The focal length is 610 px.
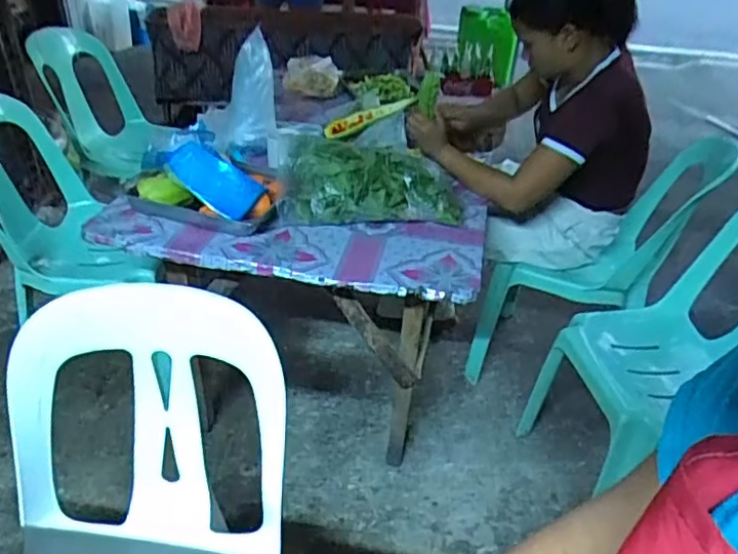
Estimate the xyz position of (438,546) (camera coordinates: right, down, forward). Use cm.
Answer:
(16.1, 62.8, 143.3)

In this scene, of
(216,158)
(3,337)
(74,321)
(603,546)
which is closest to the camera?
(603,546)

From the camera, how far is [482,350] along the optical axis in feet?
5.984

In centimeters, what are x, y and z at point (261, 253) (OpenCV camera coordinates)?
(-21.2, -4.6, 121.6)

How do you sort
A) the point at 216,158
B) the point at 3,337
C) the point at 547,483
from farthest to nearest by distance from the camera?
the point at 3,337, the point at 547,483, the point at 216,158

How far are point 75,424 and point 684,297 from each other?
1.619 metres

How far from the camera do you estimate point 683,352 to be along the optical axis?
137.9cm

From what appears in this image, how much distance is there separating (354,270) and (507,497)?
0.793 m

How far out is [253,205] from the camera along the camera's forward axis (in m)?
1.270

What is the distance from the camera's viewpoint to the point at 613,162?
1480 mm

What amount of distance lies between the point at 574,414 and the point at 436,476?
1.582 ft

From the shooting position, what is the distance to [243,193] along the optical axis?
1.282 metres

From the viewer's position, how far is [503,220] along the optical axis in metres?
1.559

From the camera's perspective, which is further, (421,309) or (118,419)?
(118,419)

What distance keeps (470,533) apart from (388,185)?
0.847 m

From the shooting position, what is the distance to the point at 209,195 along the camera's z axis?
1238mm

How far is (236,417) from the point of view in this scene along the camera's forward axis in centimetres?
166.0

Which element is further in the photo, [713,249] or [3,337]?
[3,337]

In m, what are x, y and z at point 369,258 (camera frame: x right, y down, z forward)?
(0.001, -0.037, 1.192)

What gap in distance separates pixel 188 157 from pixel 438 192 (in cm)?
52.5

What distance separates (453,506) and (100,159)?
168.9 cm

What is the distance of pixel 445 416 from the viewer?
1761 millimetres

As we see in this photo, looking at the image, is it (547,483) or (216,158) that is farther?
(547,483)
